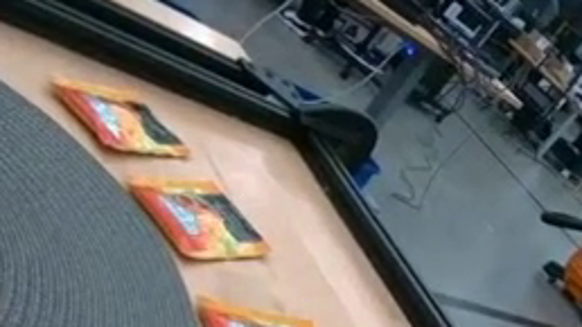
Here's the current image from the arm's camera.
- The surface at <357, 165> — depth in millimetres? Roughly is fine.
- 683 mm
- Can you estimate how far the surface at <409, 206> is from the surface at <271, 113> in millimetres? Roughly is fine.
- 2633 mm
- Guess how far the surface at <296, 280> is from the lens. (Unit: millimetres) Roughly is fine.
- 452 mm
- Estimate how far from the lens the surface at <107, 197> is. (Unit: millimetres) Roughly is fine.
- 405 mm
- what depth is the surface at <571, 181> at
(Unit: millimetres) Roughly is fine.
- 4347 mm
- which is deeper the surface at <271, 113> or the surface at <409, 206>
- the surface at <409, 206>
